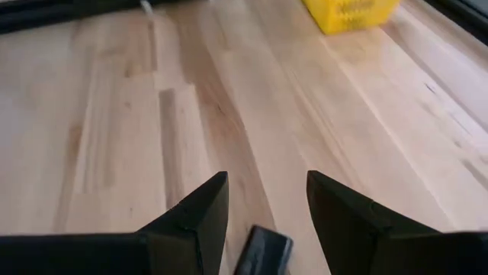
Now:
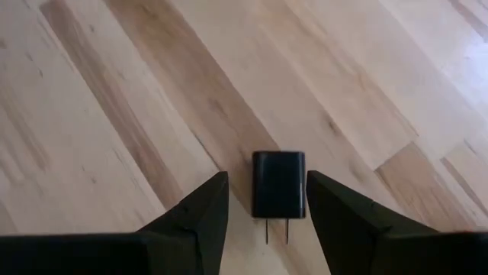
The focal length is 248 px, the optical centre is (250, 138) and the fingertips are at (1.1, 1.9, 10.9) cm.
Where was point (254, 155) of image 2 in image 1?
[252, 227]
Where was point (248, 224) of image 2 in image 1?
out of view
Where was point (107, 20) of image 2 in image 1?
[193, 108]
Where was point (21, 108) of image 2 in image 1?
[117, 145]
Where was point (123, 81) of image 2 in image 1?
[185, 148]
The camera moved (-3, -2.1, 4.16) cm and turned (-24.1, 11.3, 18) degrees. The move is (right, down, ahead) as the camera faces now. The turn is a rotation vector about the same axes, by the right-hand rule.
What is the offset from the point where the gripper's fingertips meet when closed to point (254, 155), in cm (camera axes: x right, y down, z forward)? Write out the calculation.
Same point in image 1: (252, 227)
Lens distortion: small
Corrected for the turn = (252, 227) rotated by (24.1, -11.3, -18) degrees = (214, 124)
Disparity in x = 214 - 254 = -40 px
Pixels from centre = 214 - 250 = -36 px
Depth = (focal length * move right - pixels from centre * move ahead) / disparity = (248 * (-3) - (-36) * 4.16) / (-40) = (-744 - (-149.76)) / (-40) = -594.24 / (-40) = 14.9 cm
Right of the camera = (x - centre x) * depth / focal length = (254 - 250) * 14.9 / 248 = 0.2 cm
Down from the camera = (y - centre y) * depth / focal length = (155 - 138) * 14.9 / 248 = 1.0 cm
Offset = (right, down, depth) - fingertips = (0.2, 1.0, 14.9) - (1.1, 1.9, 10.9) = (-0.9, -0.9, 4.0) cm
Is that point where the fingertips would close? no
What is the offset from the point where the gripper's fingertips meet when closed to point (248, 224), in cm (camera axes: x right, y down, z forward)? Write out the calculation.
Same point in image 1: out of view, so can't triangulate
Depth by eye ~ 16.7 cm
Right of the camera = (x - centre x) * depth / focal length = (248 - 250) * 16.7 / 248 = -0.1 cm
Down from the camera = (y - centre y) * depth / focal length = (224 - 138) * 16.7 / 248 = 5.8 cm
Offset = (right, down, depth) - fingertips = (-0.1, 5.8, 16.7) - (1.1, 1.9, 10.9) = (-1.2, 3.9, 5.8) cm
Is that point where the fingertips would close? no
